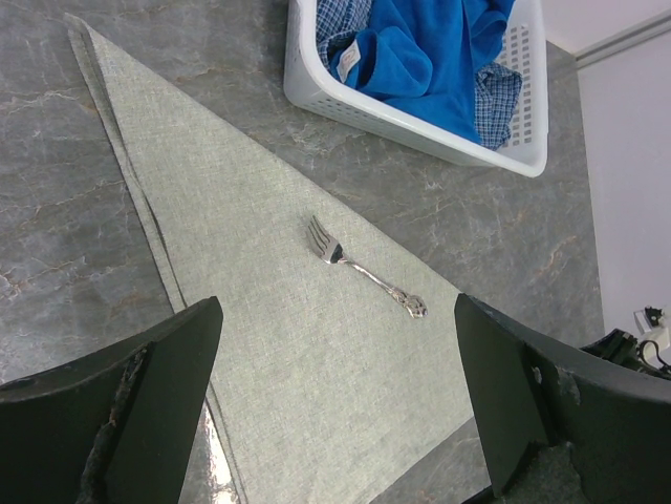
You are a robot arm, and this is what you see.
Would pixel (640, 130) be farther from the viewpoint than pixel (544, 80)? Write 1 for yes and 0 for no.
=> 1
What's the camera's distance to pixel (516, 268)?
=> 62.8 cm
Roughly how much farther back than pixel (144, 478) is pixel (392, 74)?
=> 25.7 cm
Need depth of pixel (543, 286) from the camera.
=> 67.1 cm
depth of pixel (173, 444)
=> 10.7 cm
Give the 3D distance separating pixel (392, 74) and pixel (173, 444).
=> 32.7 cm
